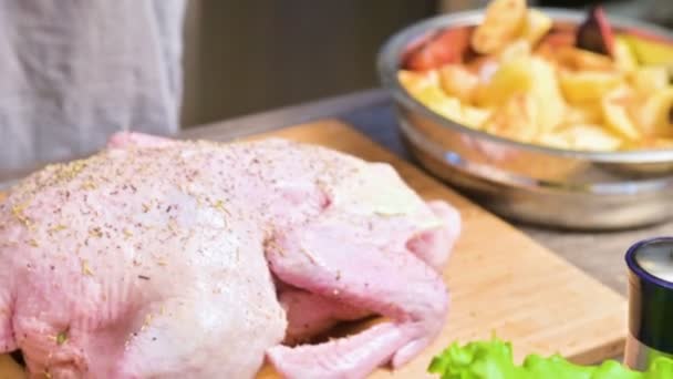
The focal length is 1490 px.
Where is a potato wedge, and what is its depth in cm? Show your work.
Position in the image: (581, 139)
Opposite edges: (539, 137), (622, 141)
Size in the image = √((622 - 539)² + (141 - 137)²) = 83 px
Real size ≈ 5.5 cm
Distance = focal length × real size / size in the image = 1490 × 5.5 / 83 = 98.7 cm
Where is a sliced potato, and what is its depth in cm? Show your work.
Position in the image: (527, 83)
Opposite edges: (493, 78), (563, 101)
Size in the image = √((563 - 493)² + (101 - 78)²) = 74 px
Real size ≈ 5.0 cm
Distance = focal length × real size / size in the image = 1490 × 5.0 / 74 = 100.7 cm
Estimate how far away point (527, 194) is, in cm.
97.4
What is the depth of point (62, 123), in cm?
103.8
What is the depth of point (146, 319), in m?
0.776
